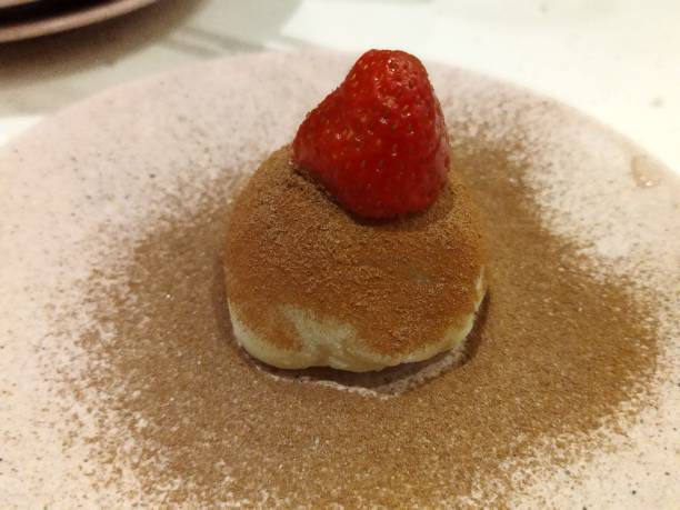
### Tell me how wide the red strawberry located at (x=379, y=139) is. Answer in cm.
3.1 cm

### How broad is the dessert?
[1] 3.0 cm
[2] 5.6 cm
[2] 5.6 cm

